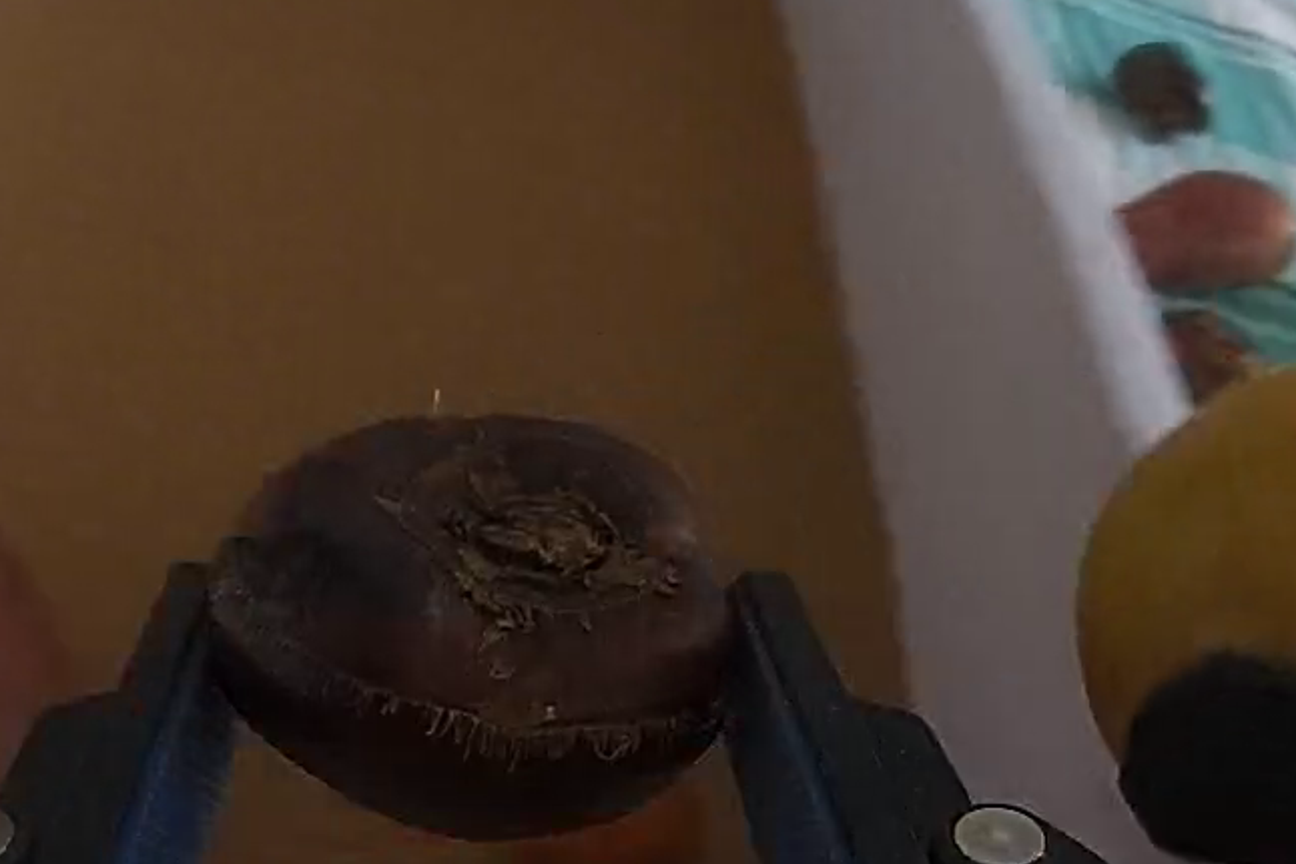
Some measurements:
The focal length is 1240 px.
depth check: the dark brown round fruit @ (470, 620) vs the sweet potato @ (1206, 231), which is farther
The sweet potato
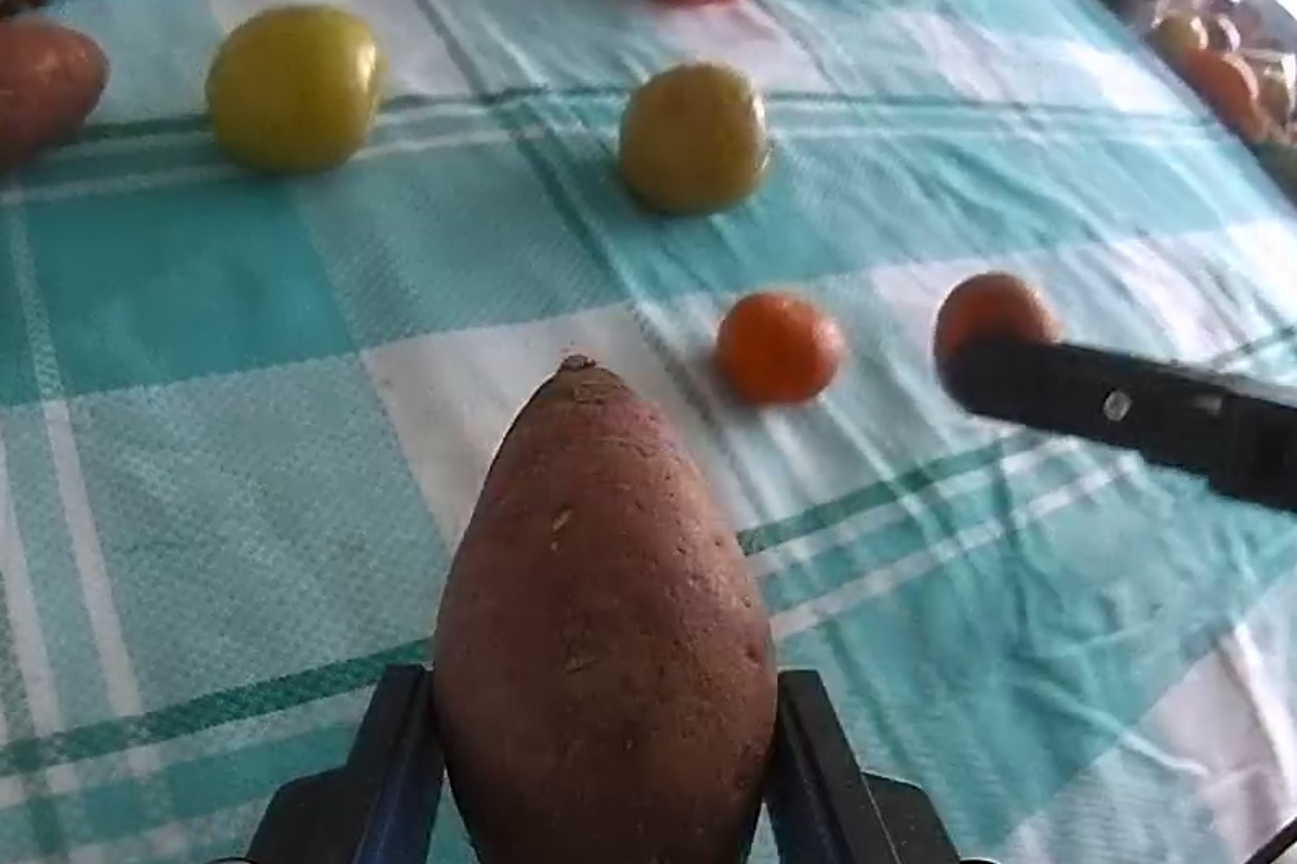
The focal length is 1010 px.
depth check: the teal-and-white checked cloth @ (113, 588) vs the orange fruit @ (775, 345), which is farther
The orange fruit
